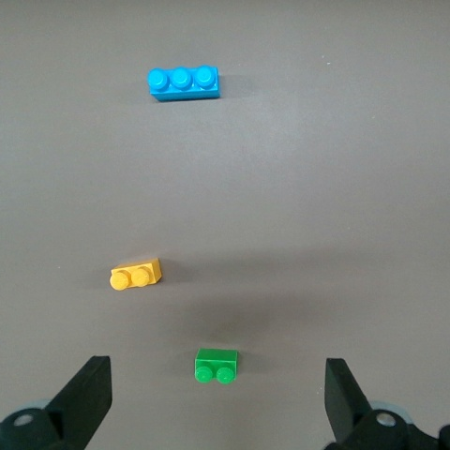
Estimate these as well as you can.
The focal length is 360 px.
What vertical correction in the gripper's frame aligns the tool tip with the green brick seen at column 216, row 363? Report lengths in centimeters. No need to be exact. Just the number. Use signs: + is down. 17
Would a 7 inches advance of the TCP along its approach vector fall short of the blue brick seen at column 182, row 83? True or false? True.
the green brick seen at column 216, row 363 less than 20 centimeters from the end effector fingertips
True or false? False.
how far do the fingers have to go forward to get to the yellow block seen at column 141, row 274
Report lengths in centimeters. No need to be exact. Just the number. 36
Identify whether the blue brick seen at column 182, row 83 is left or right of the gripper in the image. left
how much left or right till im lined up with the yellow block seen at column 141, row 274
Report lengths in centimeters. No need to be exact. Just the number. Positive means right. -14
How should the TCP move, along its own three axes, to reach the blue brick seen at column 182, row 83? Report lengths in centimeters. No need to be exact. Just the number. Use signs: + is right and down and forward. (-7, -23, 35)
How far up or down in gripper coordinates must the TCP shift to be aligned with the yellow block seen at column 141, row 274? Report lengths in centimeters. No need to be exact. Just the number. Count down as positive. 3
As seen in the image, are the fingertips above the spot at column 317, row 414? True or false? True.
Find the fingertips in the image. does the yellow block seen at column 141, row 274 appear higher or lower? Higher.
